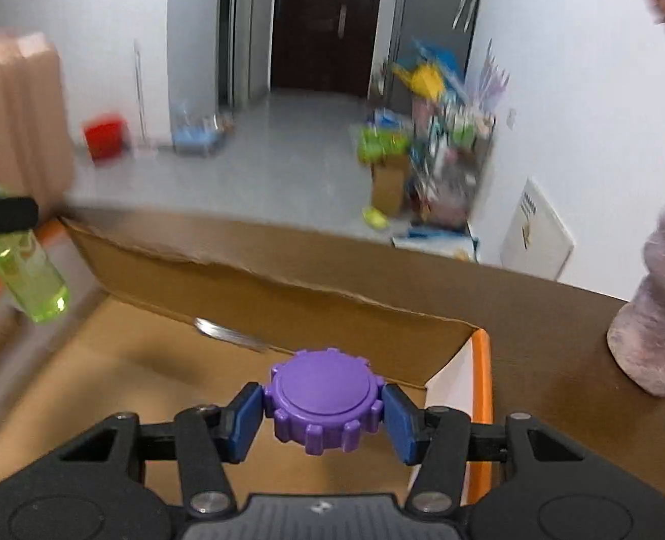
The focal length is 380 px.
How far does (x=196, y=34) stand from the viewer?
2369 millimetres

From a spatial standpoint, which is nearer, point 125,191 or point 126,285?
point 126,285

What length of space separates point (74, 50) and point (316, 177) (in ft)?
7.143

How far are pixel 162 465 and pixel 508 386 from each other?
0.259 meters

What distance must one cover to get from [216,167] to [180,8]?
1254mm

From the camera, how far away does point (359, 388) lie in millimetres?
141

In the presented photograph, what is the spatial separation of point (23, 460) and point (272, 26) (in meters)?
4.744

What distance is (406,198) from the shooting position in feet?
6.868

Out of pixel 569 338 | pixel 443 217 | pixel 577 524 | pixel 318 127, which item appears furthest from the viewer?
pixel 318 127

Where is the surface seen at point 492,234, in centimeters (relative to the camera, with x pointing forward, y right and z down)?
(145.8, 66.1, -15.4)

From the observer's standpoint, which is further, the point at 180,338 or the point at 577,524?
the point at 180,338

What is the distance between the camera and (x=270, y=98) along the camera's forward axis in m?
4.007

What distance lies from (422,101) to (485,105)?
0.557 meters

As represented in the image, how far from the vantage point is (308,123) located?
3279 mm

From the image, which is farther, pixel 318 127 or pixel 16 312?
pixel 318 127

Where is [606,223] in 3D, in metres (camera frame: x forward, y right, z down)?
(0.680, 0.614, -0.119)

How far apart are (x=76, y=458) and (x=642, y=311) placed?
40.3 centimetres

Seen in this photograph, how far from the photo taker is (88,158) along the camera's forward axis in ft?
8.075

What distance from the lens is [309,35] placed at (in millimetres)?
3808

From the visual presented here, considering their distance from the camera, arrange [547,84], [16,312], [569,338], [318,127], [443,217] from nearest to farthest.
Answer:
[16,312]
[569,338]
[547,84]
[443,217]
[318,127]

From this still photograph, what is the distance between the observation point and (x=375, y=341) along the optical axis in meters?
0.240

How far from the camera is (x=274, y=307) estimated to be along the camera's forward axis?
244 mm

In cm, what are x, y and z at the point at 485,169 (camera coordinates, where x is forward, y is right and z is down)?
(165.9, 72.8, -49.0)
